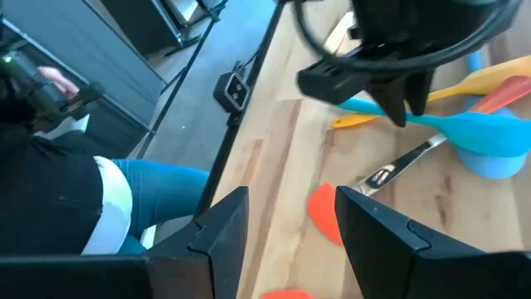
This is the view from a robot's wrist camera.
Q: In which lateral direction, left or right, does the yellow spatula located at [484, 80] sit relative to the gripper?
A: right
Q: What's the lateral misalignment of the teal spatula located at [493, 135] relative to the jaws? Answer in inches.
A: right: 7
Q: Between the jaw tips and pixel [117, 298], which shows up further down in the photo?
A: pixel [117, 298]
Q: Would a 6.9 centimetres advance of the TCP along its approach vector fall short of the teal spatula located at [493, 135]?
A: yes
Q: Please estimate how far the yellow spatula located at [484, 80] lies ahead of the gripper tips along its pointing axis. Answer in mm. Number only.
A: 182
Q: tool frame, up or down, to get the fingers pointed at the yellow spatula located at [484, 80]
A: up
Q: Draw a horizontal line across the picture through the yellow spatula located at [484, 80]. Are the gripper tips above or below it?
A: below
